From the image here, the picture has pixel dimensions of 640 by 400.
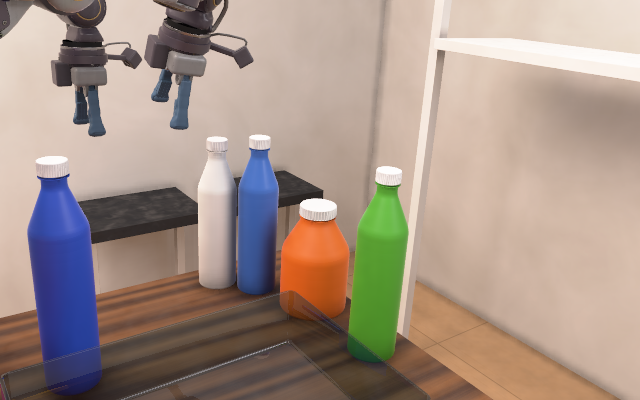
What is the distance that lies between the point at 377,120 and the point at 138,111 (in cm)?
113.8

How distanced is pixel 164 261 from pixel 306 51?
1.034m

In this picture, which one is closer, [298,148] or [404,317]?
[404,317]

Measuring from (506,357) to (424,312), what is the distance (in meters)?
0.389

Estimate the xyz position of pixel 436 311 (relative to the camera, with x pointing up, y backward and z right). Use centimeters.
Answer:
(-46.8, -244.8, 48.9)

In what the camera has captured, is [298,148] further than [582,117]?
Yes

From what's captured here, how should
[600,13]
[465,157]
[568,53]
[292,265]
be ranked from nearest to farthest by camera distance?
[292,265], [568,53], [600,13], [465,157]

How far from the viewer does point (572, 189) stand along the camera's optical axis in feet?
6.548

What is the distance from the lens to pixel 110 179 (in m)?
2.097

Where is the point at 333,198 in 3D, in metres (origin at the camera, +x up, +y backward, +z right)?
(0.007, -2.763, 0.064)

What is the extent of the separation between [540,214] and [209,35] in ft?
5.435

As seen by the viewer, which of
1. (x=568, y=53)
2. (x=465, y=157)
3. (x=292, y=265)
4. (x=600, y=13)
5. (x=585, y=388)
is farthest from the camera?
(x=465, y=157)

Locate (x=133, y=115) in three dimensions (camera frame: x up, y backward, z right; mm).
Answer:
(300, -2073, -663)

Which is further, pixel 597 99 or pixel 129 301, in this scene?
pixel 597 99

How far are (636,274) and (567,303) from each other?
28.5cm

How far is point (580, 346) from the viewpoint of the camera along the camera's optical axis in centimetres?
206.6

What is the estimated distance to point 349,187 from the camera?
2.802 meters

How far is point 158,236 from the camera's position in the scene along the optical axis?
7.488ft

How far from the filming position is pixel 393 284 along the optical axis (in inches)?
31.20

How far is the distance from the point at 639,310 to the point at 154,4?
6.224ft

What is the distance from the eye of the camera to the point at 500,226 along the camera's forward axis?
2267 mm

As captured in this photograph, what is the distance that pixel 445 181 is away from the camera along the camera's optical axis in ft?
8.076

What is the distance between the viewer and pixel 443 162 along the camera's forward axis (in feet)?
8.051
